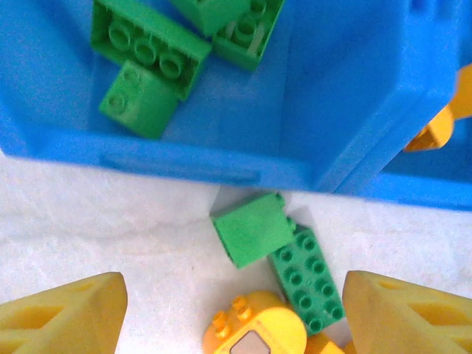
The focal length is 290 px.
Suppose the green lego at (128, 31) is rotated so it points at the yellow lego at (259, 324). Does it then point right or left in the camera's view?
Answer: right
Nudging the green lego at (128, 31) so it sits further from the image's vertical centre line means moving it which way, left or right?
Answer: left
